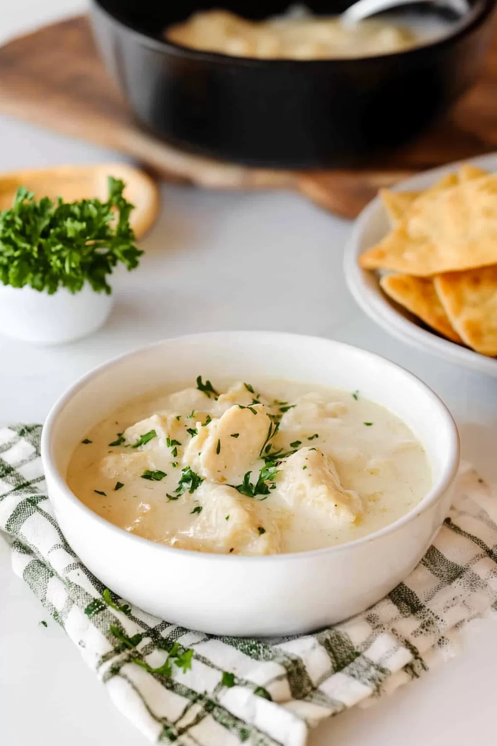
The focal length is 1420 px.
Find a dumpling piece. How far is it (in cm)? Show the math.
Position in the image: (230, 524)
Edge pixels: (195, 518), (278, 533)
Apparent size = √((278 - 195)² + (533 - 518)²) = 84 px
Physical size ≈ 3.1 cm
Depth = focal length × physical size / apparent size = 1420 × 3.1 / 84 = 52.4 cm
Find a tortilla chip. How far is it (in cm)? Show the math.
Position in the image: (419, 301)
Edge pixels: (386, 274), (461, 339)
Apparent size = √((461 - 386)² + (339 - 274)²) = 99 px
Physical size ≈ 4.8 cm
Depth = focal length × physical size / apparent size = 1420 × 4.8 / 99 = 68.8 cm
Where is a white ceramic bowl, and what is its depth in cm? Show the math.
Position in the image: (250, 577)
Edge pixels: (48, 484), (450, 496)
Apparent size = √((450 - 48)² + (496 - 484)²) = 402 px
Physical size ≈ 14.9 cm
Depth = focal length × physical size / apparent size = 1420 × 14.9 / 402 = 52.6 cm
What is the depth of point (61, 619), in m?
0.54
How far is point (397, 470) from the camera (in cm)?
56.4
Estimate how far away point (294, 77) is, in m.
0.79
